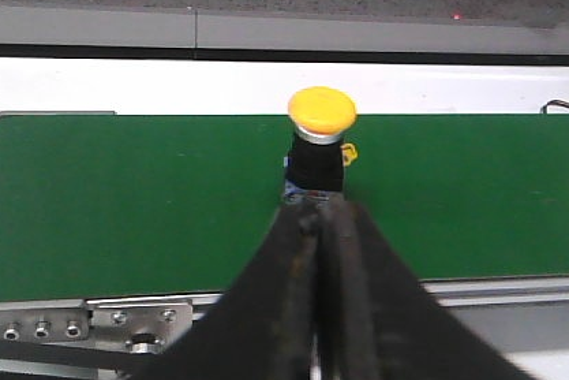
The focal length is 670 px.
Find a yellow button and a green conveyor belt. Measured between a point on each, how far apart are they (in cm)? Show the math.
Yellow button: at (322, 110), depth ≈ 36.0 cm
Green conveyor belt: at (86, 205), depth ≈ 38.8 cm
Offset in the image plane ≈ 14.7 cm
Depth offset = 38.8 − 36.0 = 2.8 cm
Distance = √(offset in the image plane² + depth offset²) = √(14.7² + 2.8²) = 15.0 cm
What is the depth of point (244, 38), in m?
0.645
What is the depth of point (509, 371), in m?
0.068
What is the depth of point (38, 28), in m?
0.607
